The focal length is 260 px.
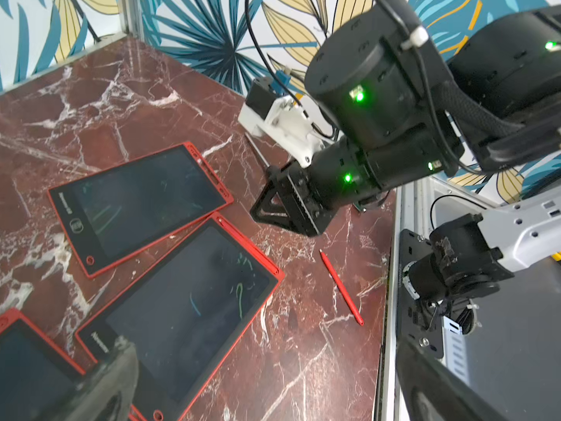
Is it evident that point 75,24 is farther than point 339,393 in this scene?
Yes

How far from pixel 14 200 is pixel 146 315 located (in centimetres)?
23.3

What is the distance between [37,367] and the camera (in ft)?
0.838

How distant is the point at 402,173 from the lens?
207 mm

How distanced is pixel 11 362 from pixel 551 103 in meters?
0.474

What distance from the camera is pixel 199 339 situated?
1.038 ft

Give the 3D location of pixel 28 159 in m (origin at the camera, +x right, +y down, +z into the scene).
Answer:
(-0.372, -0.071, 0.360)

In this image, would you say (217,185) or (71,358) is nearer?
(71,358)

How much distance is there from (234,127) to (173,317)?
0.359 meters

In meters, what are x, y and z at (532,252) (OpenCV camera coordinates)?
(0.283, 0.043, 0.313)

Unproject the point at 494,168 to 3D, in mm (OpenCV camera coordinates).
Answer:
(136, -26, 174)

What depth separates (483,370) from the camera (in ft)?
1.385

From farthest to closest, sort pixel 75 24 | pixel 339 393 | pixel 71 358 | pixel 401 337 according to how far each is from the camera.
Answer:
pixel 75 24, pixel 401 337, pixel 339 393, pixel 71 358

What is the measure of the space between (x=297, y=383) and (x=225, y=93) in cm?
53.7

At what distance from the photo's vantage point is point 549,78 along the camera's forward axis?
0.488ft

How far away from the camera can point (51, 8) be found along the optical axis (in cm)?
44.4

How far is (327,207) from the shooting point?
257 mm

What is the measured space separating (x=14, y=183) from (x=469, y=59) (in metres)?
0.525

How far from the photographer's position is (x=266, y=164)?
499 millimetres

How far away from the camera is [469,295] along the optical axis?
0.370m

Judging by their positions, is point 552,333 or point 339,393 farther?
point 552,333

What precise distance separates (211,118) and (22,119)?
0.305 m

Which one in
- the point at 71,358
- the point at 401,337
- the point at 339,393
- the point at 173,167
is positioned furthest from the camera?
the point at 173,167
